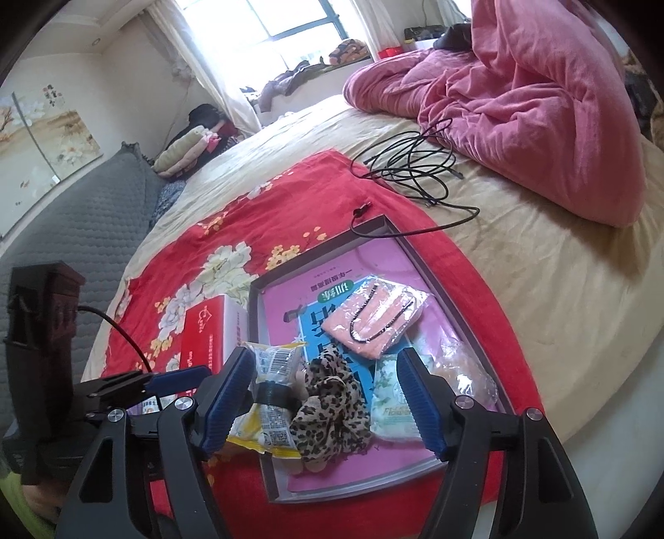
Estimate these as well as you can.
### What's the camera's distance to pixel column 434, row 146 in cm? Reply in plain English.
Pixel column 434, row 146 is at a depth of 49.8 cm.

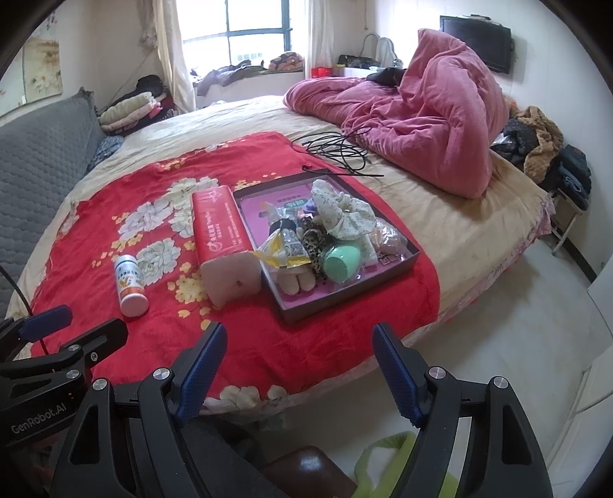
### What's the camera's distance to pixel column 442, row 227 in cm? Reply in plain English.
Pixel column 442, row 227 is at a depth of 42.3 cm.

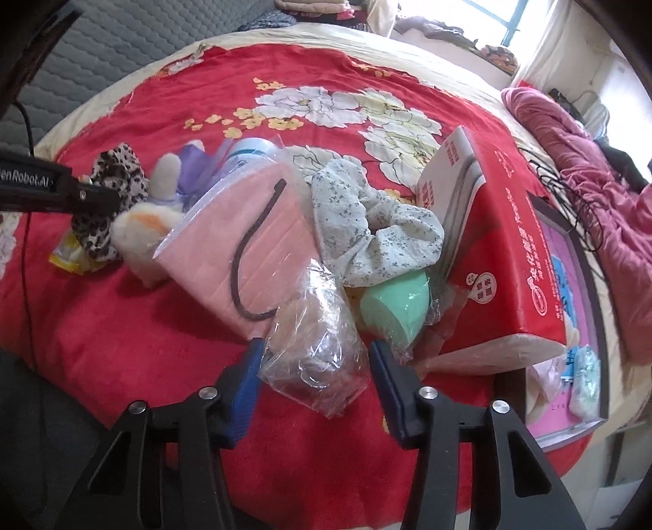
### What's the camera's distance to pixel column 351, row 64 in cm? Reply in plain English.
Pixel column 351, row 64 is at a depth of 39.5 cm.

